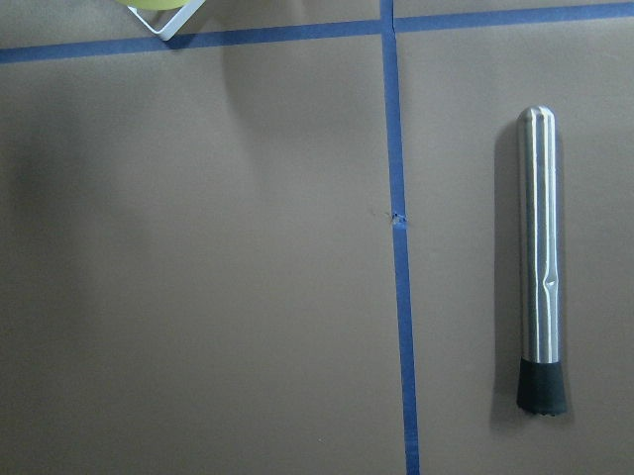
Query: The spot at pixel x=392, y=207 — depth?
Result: Roughly 33.0cm.
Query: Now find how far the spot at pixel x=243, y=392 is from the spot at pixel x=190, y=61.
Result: I get 24.1cm.
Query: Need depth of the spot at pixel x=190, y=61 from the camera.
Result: Maybe 32.3cm.
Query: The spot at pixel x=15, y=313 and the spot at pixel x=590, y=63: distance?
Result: Roughly 45.0cm.
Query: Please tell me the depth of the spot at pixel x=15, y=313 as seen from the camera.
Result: It's 33.8cm away.
